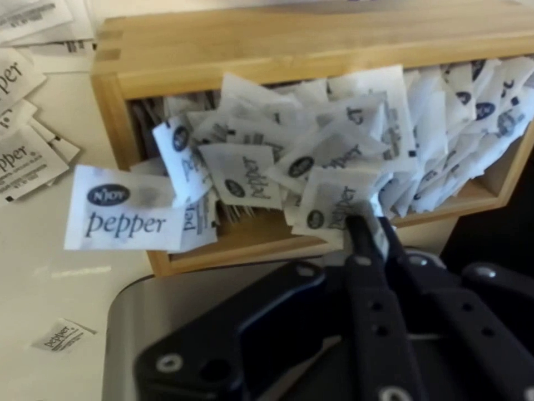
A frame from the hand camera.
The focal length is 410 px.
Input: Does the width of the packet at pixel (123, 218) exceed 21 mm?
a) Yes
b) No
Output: a
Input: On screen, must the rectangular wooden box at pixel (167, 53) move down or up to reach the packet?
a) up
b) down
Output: b
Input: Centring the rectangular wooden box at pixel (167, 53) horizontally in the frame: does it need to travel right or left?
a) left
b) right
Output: b
